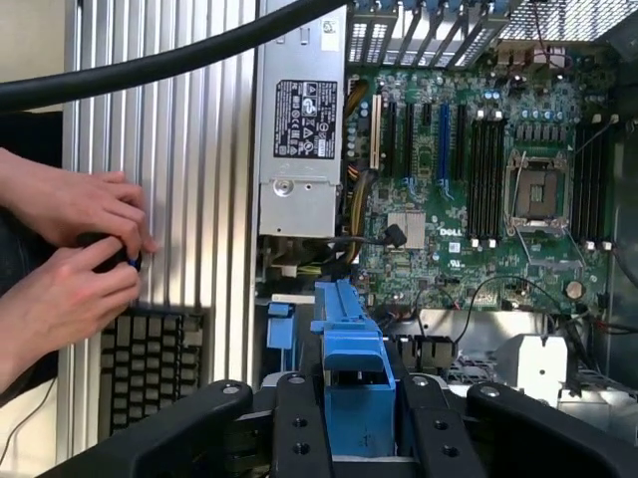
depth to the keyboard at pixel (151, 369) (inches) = 18.6
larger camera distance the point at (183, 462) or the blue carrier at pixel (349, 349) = blue carrier at pixel (349, 349)
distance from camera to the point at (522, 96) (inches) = 18.3
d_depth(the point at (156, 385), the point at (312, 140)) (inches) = 5.9
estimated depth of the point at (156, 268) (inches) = 19.8
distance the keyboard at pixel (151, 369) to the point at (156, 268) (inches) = 4.9
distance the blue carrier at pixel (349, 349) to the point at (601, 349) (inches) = 19.4
